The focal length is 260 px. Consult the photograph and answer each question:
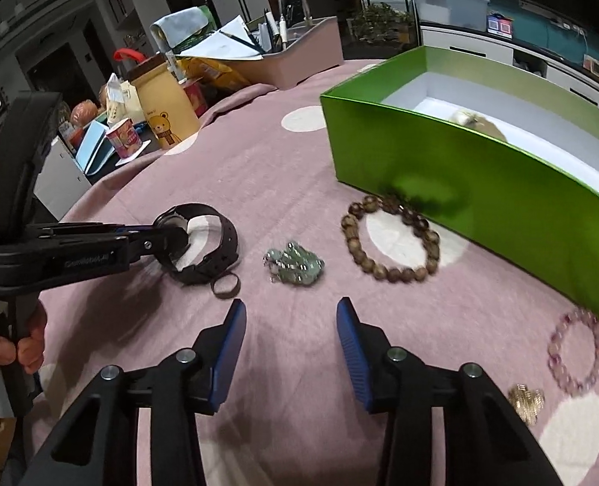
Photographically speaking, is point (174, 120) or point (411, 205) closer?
point (411, 205)

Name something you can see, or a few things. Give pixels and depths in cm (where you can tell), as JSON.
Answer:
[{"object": "brown bead bracelet", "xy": [389, 238]}, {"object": "cloth", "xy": [295, 388], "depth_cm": 11.8}, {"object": "green stone trinket", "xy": [295, 264], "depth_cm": 15.2}, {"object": "open green box", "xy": [466, 173], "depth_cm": 11.5}, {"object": "pink bead bracelet", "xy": [578, 350]}]

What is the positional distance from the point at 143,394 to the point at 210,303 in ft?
0.327

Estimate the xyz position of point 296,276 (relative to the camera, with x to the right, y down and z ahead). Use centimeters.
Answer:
(-0.2, 1.9, 15.1)

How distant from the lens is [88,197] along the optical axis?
0.265 meters

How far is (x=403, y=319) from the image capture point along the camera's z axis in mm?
128

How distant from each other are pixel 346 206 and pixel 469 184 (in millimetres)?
90

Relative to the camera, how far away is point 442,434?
85 millimetres

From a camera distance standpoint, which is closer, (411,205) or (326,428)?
(326,428)

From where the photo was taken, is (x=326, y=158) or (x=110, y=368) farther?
(x=326, y=158)

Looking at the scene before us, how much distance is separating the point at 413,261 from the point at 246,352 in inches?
4.32

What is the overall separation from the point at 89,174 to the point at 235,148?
0.388 metres

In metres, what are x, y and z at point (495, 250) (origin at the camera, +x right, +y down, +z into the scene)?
(0.122, 0.005, 0.131)

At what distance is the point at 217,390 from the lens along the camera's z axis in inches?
2.72

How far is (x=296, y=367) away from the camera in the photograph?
0.412ft

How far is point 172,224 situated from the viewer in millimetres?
184

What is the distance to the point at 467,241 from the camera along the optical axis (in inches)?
5.70

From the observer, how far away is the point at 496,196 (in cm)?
10.9
